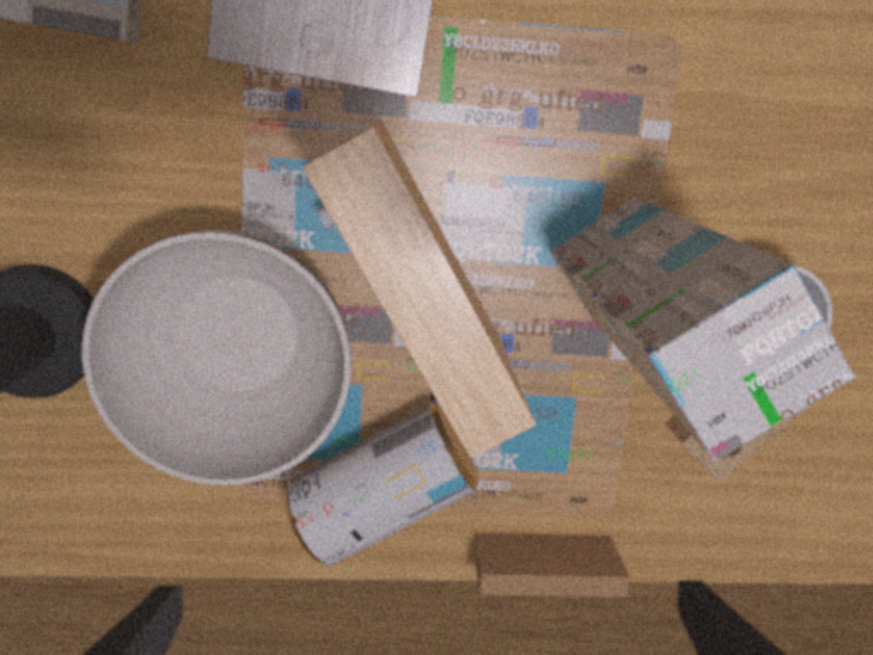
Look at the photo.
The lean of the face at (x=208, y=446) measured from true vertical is 26 degrees.
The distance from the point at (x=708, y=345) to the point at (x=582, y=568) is 0.293 metres.
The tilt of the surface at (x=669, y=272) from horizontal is 90 degrees.
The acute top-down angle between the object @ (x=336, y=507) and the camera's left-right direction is 29 degrees.
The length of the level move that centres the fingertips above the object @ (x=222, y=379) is 0.134 metres.
